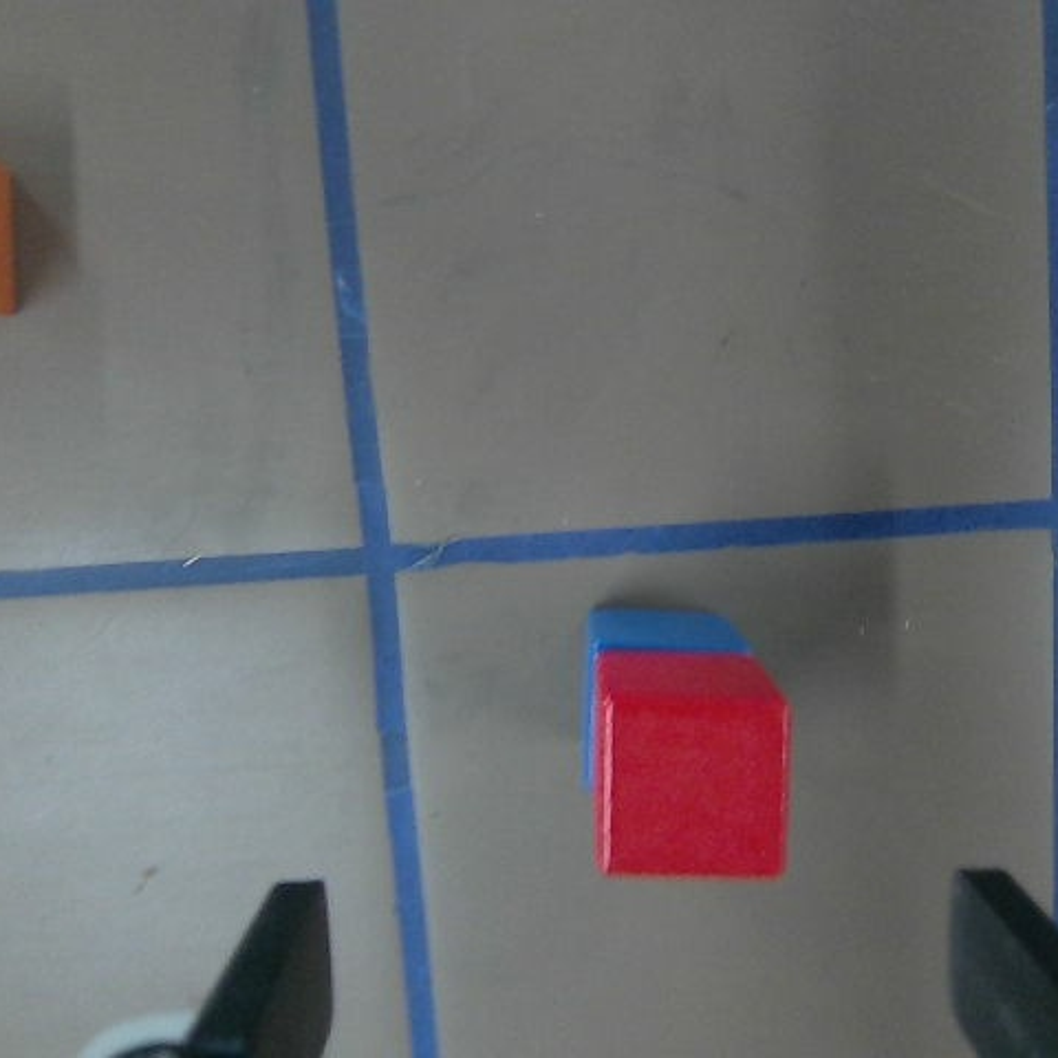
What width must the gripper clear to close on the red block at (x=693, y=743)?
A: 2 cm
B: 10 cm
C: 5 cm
C
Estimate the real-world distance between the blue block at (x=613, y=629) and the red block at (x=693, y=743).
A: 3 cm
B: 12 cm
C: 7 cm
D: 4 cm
C
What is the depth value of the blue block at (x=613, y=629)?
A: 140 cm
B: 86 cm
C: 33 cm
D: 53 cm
C
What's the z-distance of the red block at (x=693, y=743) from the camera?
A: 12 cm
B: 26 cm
B
